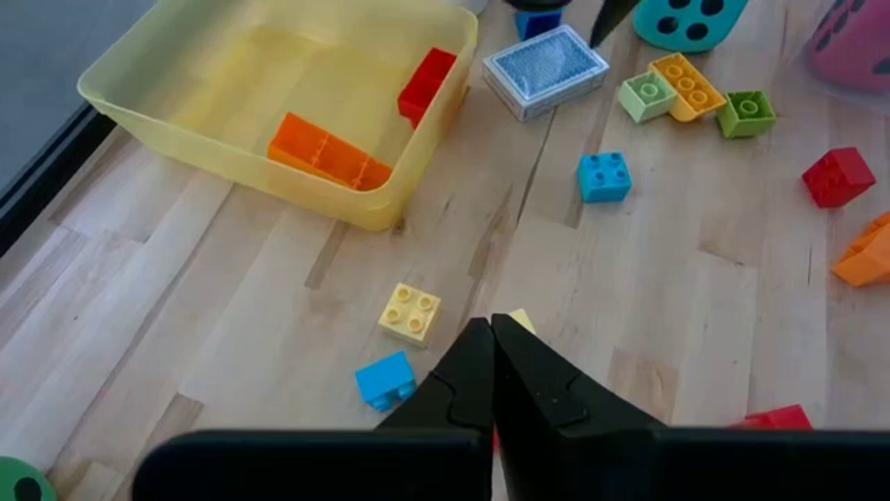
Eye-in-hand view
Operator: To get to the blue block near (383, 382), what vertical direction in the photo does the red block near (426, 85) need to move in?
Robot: down
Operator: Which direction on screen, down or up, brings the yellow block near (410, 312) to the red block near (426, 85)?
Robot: up
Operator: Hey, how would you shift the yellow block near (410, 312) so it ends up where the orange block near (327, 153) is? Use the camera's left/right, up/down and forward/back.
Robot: left by 6.1 cm, up by 10.9 cm and forward by 2.2 cm
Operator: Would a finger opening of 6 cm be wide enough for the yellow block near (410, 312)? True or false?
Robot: true
